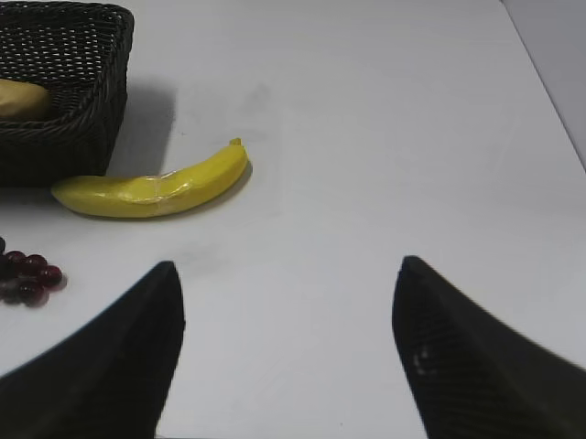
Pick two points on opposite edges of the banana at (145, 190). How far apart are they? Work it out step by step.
Physical size ≈ 16.4 cm
Edges: (69, 209), (247, 166)
Apparent size = sqrt((247 - 69)^2 + (209 - 166)^2) = 183 px
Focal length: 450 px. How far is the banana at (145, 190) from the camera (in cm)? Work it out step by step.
Depth = focal length * physical size / apparent size = 450 * 16.4 / 183 = 40.3 cm
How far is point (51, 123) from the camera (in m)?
0.359
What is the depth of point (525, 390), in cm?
6.4
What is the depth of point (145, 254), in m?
0.391
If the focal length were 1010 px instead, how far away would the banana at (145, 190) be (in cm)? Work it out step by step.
Depth = focal length * physical size / apparent size = 1010 * 16.4 / 183 = 90.5 cm
